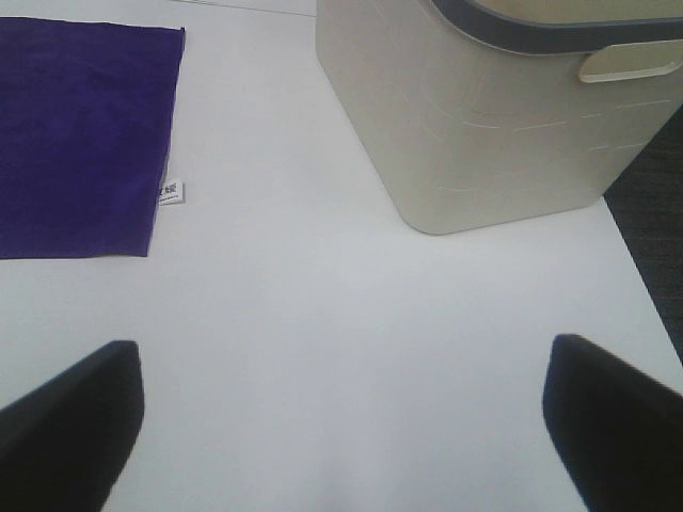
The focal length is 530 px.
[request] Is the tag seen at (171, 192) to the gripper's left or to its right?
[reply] That's left.
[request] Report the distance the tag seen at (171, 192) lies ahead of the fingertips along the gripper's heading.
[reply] 13.4 in or so.
